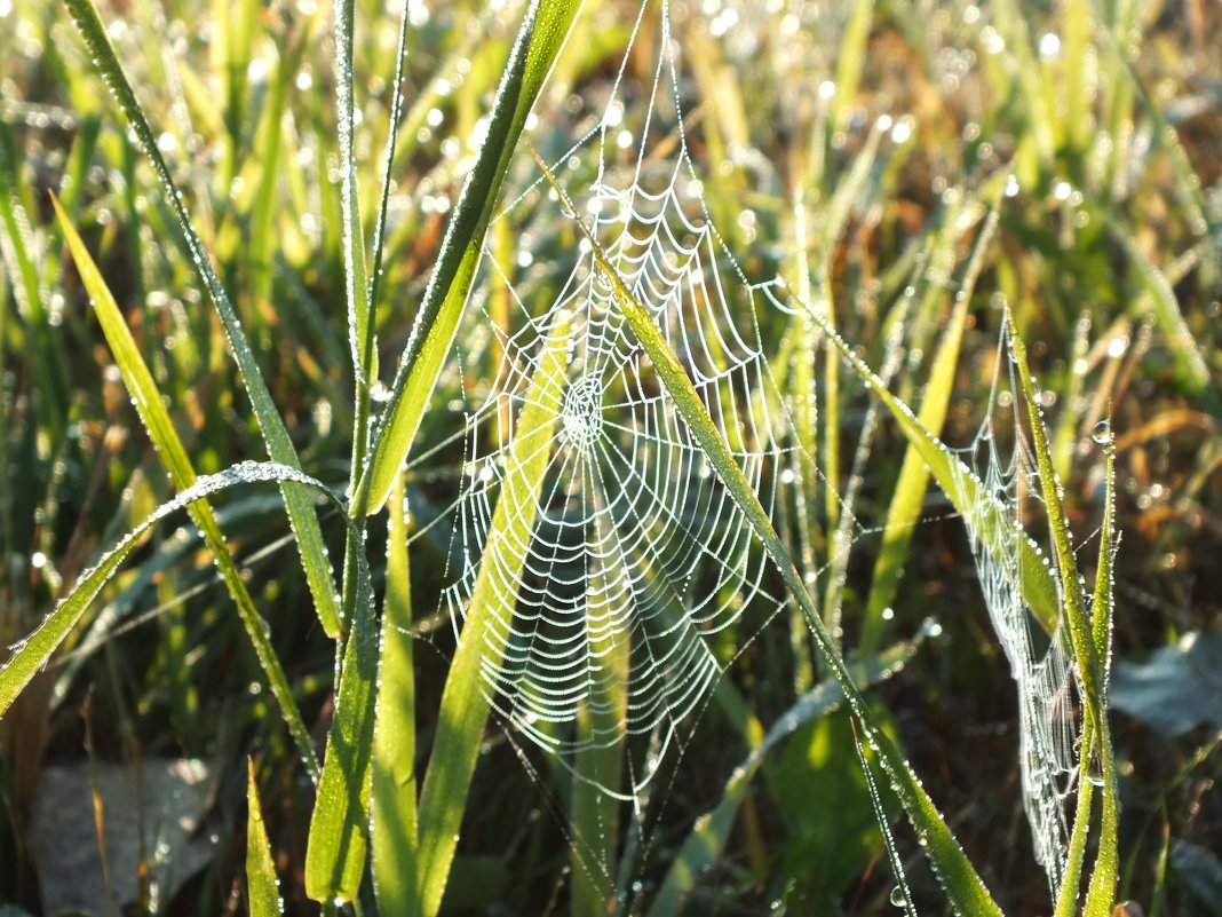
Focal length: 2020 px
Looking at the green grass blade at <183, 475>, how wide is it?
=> around 0.2 inches
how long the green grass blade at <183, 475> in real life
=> around 5.9 inches
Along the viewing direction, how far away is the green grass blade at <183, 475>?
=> around 19.0 inches
